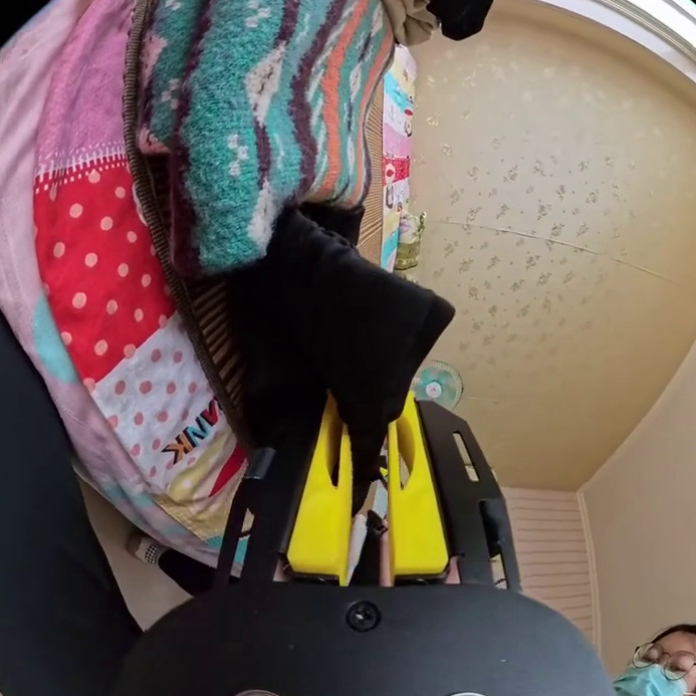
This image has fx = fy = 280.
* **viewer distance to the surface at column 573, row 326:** 1712 mm
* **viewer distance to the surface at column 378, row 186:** 921 mm
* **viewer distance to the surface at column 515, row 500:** 2626 mm
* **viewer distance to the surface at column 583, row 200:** 1290 mm
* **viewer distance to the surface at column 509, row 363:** 2065 mm
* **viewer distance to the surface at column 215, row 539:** 290 mm
